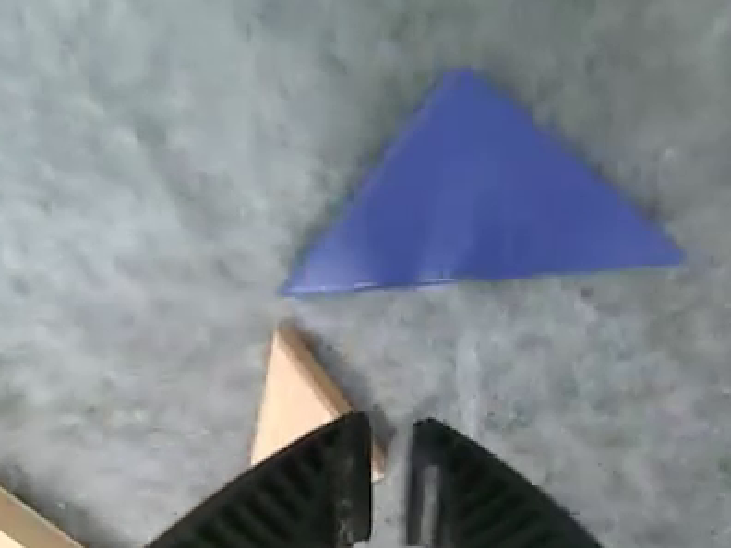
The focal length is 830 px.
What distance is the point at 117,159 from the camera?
0.15 metres

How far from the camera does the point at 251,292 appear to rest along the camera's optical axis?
6.05 inches

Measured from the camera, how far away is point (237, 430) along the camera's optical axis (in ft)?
0.54

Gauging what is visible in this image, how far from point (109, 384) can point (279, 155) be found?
0.06 meters

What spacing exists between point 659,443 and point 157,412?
0.317ft

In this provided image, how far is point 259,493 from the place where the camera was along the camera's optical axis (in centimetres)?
10.5

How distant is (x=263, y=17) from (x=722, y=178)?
0.263 feet

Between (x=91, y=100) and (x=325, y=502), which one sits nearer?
(x=325, y=502)

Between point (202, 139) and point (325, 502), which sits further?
point (202, 139)

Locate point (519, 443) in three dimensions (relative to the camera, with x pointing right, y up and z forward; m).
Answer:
(0.029, -0.033, 0.156)

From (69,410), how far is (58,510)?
24mm

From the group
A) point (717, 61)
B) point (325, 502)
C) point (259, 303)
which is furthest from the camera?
point (259, 303)

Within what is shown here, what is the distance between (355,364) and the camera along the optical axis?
15.6 centimetres

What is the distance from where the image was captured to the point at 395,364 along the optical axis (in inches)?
6.08

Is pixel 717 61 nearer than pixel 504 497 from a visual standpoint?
No

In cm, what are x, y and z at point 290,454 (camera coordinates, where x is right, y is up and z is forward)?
(-1.0, -2.4, 11.2)

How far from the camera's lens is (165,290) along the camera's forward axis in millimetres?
156

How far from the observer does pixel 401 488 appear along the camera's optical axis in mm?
163

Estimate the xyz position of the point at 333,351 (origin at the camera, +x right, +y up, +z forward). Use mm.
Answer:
(-6, -14, 155)

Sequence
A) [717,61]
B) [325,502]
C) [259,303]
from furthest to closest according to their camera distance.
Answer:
[259,303]
[717,61]
[325,502]

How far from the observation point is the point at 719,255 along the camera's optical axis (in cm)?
14.0

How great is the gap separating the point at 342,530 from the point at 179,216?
0.07m
